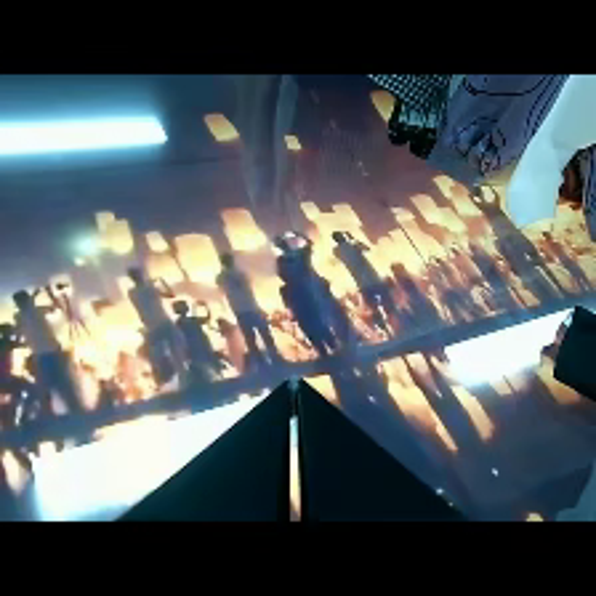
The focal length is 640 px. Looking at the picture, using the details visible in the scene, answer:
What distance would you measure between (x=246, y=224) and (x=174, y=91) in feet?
0.826

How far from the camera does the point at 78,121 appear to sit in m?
0.787

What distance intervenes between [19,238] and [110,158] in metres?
0.164

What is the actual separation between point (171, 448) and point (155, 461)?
0.063 feet

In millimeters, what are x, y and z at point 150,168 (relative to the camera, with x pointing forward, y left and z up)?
(773, 154, 169)

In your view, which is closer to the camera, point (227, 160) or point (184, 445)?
point (184, 445)

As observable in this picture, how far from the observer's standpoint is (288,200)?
80.9cm

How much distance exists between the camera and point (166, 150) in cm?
80.1

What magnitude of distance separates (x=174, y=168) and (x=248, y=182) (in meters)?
0.094

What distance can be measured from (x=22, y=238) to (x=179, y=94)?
337 millimetres

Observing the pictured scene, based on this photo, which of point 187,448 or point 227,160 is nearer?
point 187,448

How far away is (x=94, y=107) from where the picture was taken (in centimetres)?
81.0

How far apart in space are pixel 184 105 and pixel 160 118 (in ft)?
0.158

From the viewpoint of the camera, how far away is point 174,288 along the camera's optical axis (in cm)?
67.6

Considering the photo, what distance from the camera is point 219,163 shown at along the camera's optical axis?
2.675ft

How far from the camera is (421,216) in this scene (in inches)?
33.99

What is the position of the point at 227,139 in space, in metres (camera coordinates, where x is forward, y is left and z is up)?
(0.848, 0.067, 0.224)

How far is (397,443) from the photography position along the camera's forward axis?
63.6 centimetres

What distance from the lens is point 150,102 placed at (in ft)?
2.786

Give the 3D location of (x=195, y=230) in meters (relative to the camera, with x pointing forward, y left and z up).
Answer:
(0.735, 0.095, 0.090)
